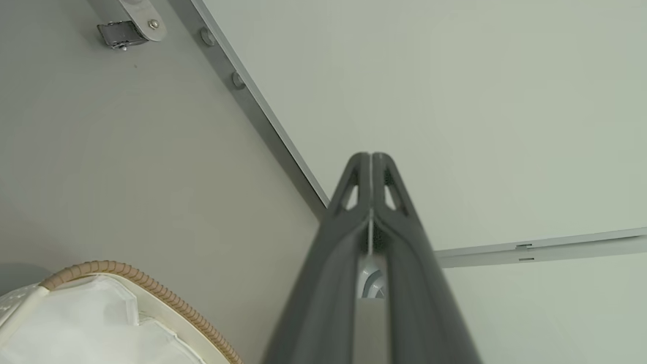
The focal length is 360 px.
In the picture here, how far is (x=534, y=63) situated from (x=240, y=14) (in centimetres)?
48.2

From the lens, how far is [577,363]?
43.50 inches

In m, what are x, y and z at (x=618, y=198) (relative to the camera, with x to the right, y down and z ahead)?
(0.572, 0.035, 0.635)

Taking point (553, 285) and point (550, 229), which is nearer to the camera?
point (550, 229)

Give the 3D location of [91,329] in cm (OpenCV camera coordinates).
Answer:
(-23.5, 15.0, 39.8)

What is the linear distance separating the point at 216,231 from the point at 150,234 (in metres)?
0.125

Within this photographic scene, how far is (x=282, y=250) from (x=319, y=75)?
0.391 metres

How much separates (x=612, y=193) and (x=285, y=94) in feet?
2.158

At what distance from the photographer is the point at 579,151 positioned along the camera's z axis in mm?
588

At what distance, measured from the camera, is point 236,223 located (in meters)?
0.704

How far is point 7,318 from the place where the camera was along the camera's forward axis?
0.929ft

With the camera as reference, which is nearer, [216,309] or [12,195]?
[12,195]

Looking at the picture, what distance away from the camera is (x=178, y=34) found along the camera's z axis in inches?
25.34

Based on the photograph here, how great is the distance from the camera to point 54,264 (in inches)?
17.63

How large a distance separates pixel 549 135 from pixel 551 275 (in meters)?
0.439

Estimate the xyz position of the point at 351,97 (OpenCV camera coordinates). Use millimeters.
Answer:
(53, -156, 641)

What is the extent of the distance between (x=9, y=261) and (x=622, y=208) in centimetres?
95.7

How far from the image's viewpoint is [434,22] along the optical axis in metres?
0.507

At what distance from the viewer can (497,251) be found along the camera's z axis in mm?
846

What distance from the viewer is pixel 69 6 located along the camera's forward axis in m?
0.487

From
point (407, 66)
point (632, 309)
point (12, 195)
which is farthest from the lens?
point (632, 309)

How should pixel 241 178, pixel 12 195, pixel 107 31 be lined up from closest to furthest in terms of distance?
pixel 12 195
pixel 107 31
pixel 241 178

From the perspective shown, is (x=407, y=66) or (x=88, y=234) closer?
(x=88, y=234)
